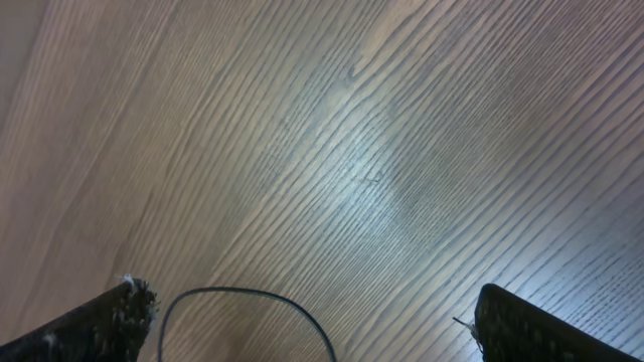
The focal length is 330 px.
(1) How much farther off is pixel column 26, row 31 than pixel column 464, row 145? Answer in inches. Number only.
Solution: 4.9
(2) Please tell me the depth of pixel column 171, row 47 as seen from the camera. Answer in inches. Number only.
Solution: 14.3
(3) Pixel column 32, row 168 nearer to the lens than pixel column 488, row 59? (Y/N)
Solution: N.
(4) Estimate how far from the lens pixel column 197, row 69 is. Answer in inches. Number only.
Solution: 14.0
(5) Is pixel column 229, row 181 more distant from the camera than 31 inches? (Y/N)
Solution: N.
